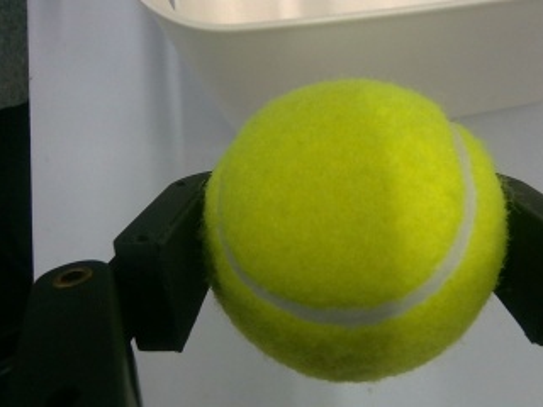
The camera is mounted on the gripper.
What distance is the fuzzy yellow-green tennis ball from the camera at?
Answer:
0.068 meters
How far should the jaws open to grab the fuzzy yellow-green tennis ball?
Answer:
0.064 meters
